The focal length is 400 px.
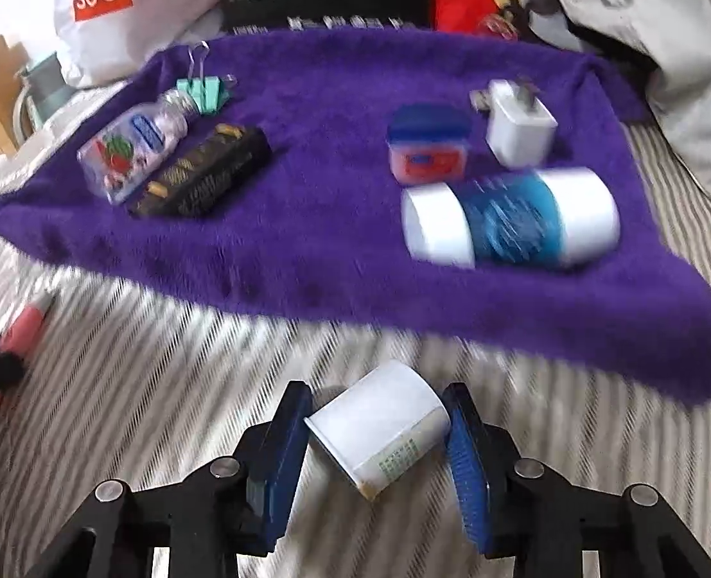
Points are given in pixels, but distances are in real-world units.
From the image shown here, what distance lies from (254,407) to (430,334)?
0.066m

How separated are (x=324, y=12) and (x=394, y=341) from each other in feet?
1.039

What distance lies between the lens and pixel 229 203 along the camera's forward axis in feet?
0.607

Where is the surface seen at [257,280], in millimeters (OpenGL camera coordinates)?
(-33, 3, -130)

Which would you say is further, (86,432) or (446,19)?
(446,19)

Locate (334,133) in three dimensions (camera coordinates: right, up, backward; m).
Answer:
(-0.012, 0.088, -0.211)

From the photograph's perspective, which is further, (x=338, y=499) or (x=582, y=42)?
(x=582, y=42)

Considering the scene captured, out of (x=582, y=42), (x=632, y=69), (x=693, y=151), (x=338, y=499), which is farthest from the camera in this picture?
(x=582, y=42)

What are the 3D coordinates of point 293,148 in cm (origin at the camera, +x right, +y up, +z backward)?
(-3.4, 7.7, -20.6)

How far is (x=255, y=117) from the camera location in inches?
9.11

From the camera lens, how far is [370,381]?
106 mm

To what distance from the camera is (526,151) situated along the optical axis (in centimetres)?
17.3

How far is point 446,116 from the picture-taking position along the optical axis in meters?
0.156

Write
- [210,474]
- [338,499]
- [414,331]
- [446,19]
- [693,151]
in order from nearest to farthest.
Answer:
[210,474]
[338,499]
[414,331]
[693,151]
[446,19]

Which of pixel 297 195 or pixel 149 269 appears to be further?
pixel 297 195

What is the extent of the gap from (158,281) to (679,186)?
11.31 inches

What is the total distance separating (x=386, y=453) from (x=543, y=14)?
30.9cm

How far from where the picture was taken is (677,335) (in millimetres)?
96

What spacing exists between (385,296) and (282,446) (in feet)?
0.177

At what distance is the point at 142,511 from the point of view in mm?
64

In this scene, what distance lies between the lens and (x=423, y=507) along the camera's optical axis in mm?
105

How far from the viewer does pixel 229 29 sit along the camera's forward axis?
33.2 centimetres

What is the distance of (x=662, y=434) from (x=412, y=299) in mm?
106
